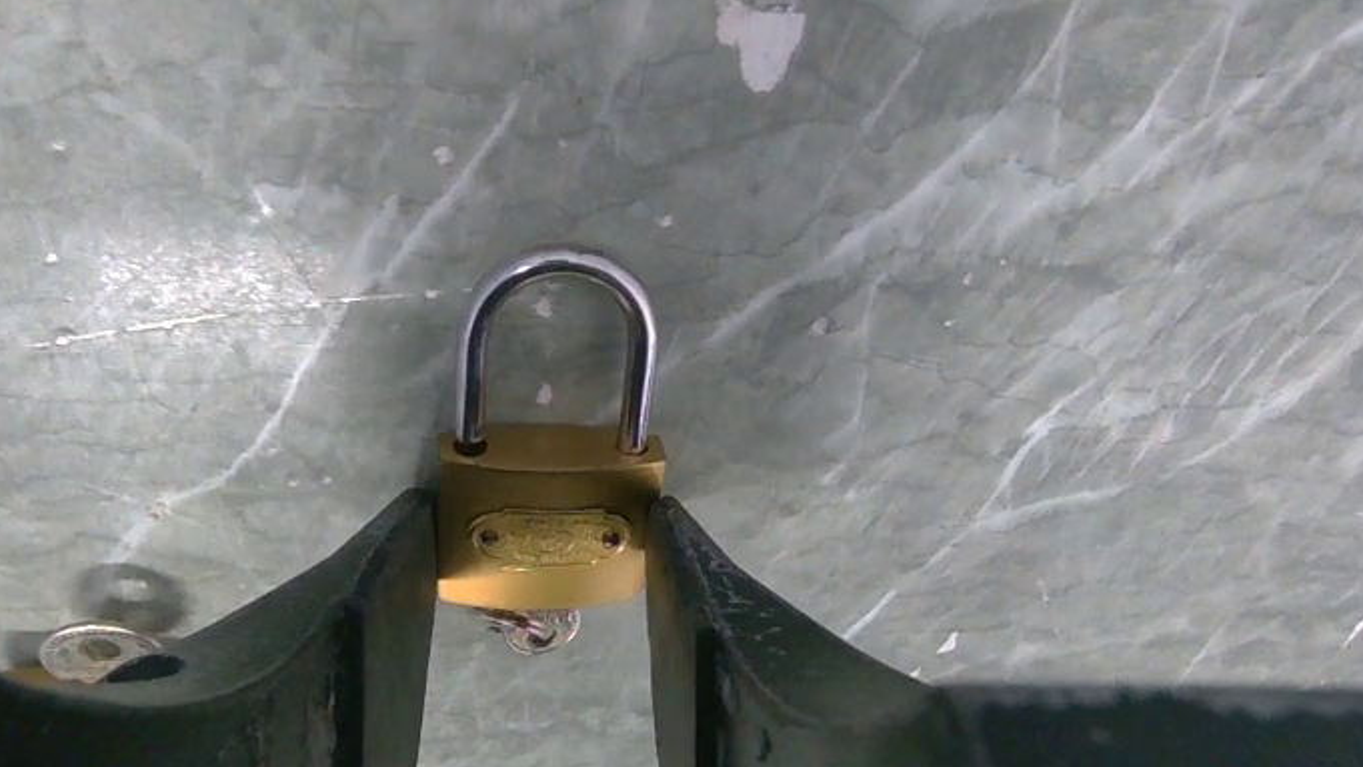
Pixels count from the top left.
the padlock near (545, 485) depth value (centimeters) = 14.1
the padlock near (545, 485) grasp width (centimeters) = 3.1
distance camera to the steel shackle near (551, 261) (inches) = 5.1
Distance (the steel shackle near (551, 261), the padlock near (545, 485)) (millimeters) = 37
